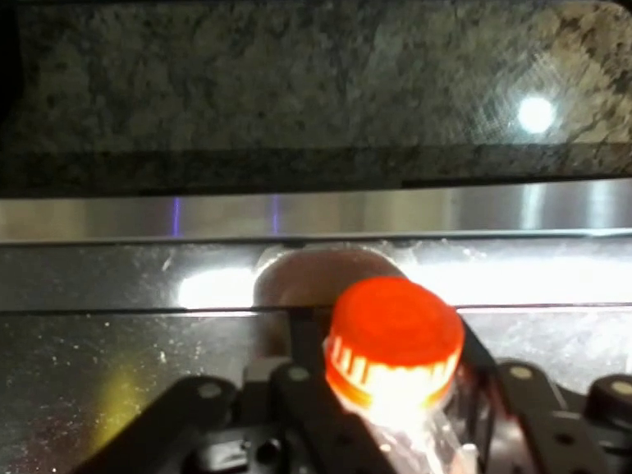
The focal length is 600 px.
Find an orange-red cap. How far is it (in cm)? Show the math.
Pixel: (397, 331)
Edges: (330, 332), (458, 360)
Size in pixels = sqrt((458 - 330)^2 + (360 - 332)^2) = 131 px
Real size ≈ 3.1 cm
Depth = focal length * real size / size in pixels = 600 * 3.1 / 131 = 14.2 cm
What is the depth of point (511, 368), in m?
0.13
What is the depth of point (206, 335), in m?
0.20
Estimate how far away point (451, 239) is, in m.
0.18
